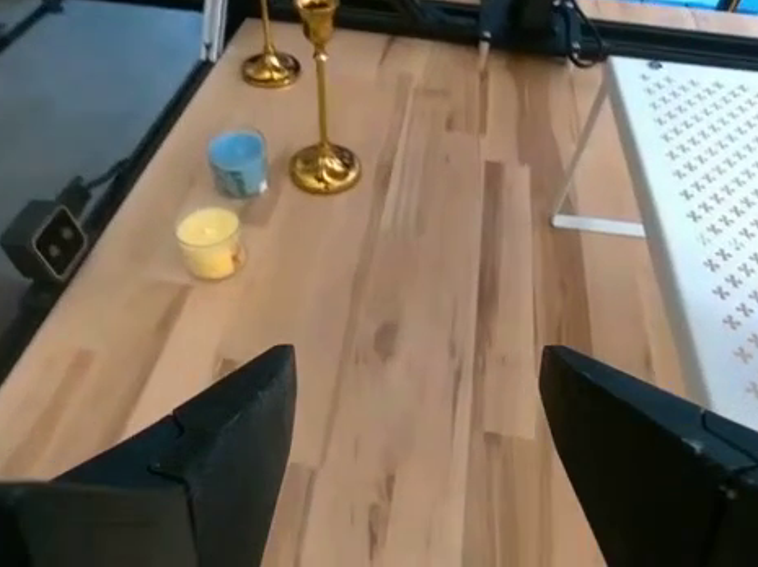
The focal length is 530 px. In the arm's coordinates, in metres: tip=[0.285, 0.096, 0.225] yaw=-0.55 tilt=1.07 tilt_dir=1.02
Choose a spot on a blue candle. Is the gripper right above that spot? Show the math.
Blue candle: at (235, 162)
Spot straight below the gripper: below the image
Error right in the image ≈ -0.133 m
Error up in the image ≈ 0.313 m
Image right, in the arm's axes = (cos(yaw), sin(yaw)) = (cos(-0.55), sin(-0.55)) = (0.853, -0.523)
Image up, in the arm's axes = (-sin(yaw), cos(yaw)) = (0.523, 0.853)
Move = error right × image right + error up × image up = -0.133 × (0.853, -0.523) + 0.313 × (0.523, 0.853) = (0.050, 0.337) m
New position = tip + move = (0.285, 0.096) + (0.050, 0.337) = (0.335, 0.433) m
Distance to move = √(0.050² + 0.337²) = 0.341 m
Lined up (within 0.02 m)? 0.341 ≥ 0.02, so no
